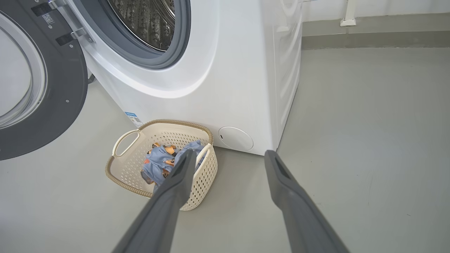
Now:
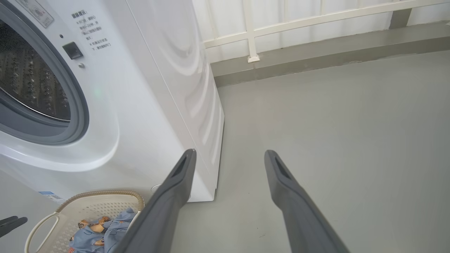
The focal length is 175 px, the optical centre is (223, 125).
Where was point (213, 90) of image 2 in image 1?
[298, 47]
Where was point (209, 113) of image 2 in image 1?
[291, 69]
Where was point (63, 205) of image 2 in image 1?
[144, 125]
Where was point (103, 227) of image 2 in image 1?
[173, 151]
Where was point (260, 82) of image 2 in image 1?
[349, 51]
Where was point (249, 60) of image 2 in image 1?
[342, 23]
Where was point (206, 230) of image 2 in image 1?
[261, 182]
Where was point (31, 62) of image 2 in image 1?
out of view
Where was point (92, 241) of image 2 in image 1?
[164, 159]
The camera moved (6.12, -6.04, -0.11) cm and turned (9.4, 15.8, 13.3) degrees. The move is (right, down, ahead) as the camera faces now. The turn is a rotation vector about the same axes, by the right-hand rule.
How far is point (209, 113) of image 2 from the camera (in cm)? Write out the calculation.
Same point in image 1: (291, 69)
Lens distortion: small
Without the rotation = (291, 69) rotated by (-9.4, -15.8, -13.3) degrees = (228, 94)
Shift in x = 228 - 209 = 19 px
Pixels from centre = 228 - 223 = 5 px
Depth = (focal length * move right - pixels from centre * move ahead) / shift = (175 * 6.12 - 5 * (-0.11)) / 19 = (1071 - (-0.55)) / 19 = 1071.55 / 19 = 56.4 cm
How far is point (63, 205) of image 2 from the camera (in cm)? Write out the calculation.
Same point in image 1: (144, 125)
Lens distortion: too large to triangulate
Estimated depth ~ 45.4 cm
